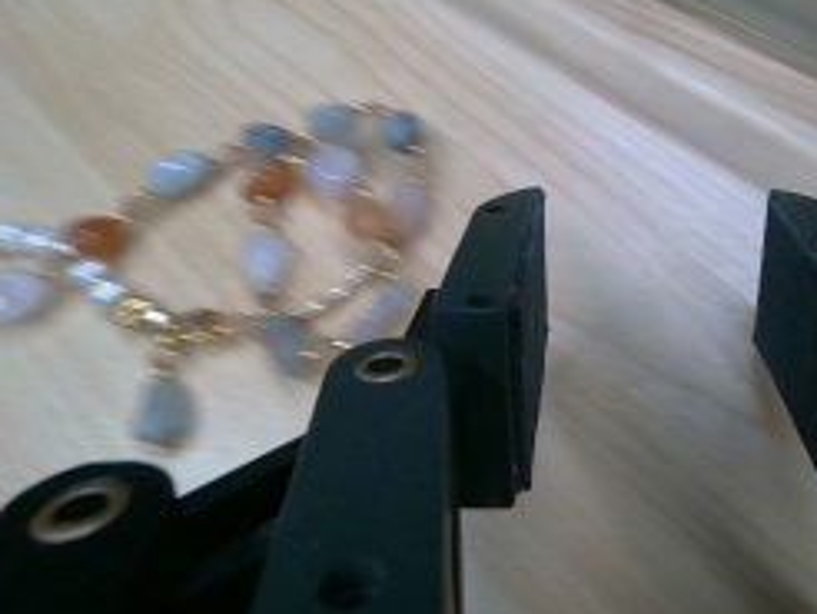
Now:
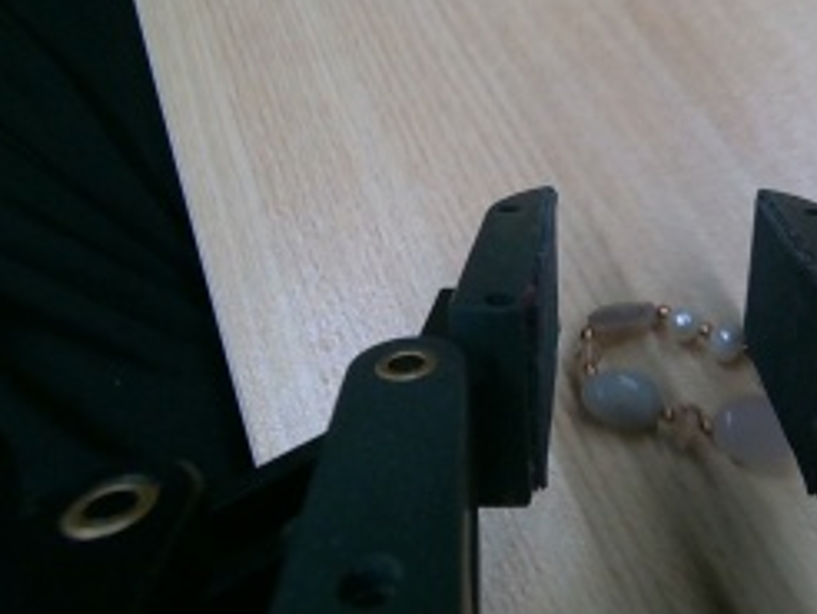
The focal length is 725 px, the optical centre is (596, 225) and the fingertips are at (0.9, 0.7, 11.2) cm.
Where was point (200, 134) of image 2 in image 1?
out of view
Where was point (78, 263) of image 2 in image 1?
out of view
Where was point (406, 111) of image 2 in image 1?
out of view
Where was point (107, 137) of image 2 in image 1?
out of view
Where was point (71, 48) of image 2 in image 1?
out of view
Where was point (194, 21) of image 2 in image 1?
out of view
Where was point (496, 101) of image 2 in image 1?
out of view
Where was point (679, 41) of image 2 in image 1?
[16, 48]
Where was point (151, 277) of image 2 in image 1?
out of view
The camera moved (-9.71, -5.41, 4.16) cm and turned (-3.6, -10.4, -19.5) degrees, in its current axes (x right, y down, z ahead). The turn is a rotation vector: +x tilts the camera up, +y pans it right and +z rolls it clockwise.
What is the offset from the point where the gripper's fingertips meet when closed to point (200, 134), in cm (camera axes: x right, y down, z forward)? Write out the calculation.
In image 1: out of view, so can't triangulate
Estimated depth ≈ 14.2 cm
Right of the camera = (x − centre x) × depth ÷ focal length = (200 − 596) × 14.2 ÷ 725 = -7.8 cm
Down from the camera = (y − centre y) × depth ÷ focal length = (134 − 225) × 14.2 ÷ 725 = -1.8 cm
From the fingertips = (right, down, depth) − fingertips = (-7.8, -1.8, 14.2) − (0.9, 0.7, 11.2) = (-8.7, -2.5, 3.0) cm
Between the fingers? no
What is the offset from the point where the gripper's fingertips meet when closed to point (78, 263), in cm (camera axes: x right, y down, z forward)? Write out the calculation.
In image 1: out of view, so can't triangulate
Estimated depth ≈ 14.2 cm
Right of the camera ≈ -10.3 cm
Down from the camera ≈ 0.8 cm
From the fingertips = (right, down, depth) − fingertips = (-10.3, 0.8, 14.2) − (0.9, 0.7, 11.2) = (-11.2, 0.1, 3.0) cm
Between the fingers? no
